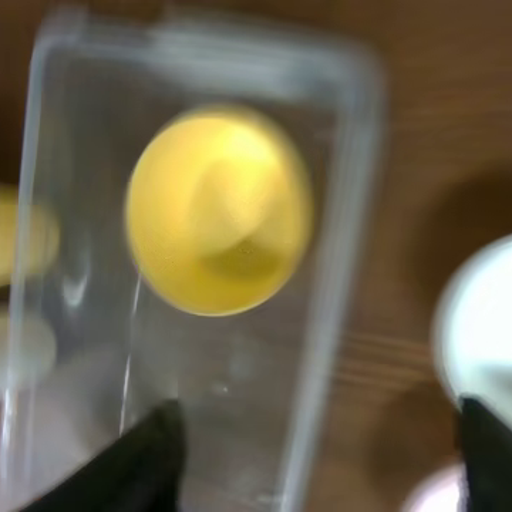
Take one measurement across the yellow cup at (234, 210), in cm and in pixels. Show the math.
Actual span ≈ 12.5 cm
Edges: (125, 210), (310, 210)
Span in pixels = 310 - 125 = 185 px
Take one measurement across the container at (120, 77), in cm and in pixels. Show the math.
Actual span ≈ 25.0 cm
Edges: (18, 256), (350, 283)
Span in pixels = √((350 - 18)² + (283 - 256)²) = 333 px
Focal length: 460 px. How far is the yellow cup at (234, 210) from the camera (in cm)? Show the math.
Depth = focal length · actual span / span in pixels = 460 · 12.5 / 185 = 31.1 cm
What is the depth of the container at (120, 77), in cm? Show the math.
Depth = focal length · actual span / span in pixels = 460 · 25.0 / 333 = 34.5 cm
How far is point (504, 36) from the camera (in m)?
0.276
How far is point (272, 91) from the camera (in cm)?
32.3
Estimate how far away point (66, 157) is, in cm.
29.2
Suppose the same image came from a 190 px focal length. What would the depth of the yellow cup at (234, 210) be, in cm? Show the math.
Depth = focal length · actual span / span in pixels = 190 · 12.5 / 185 = 12.8 cm
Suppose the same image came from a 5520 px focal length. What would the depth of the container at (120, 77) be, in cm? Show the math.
Depth = focal length · actual span / span in pixels = 5520 · 25.0 / 333 = 414.4 cm
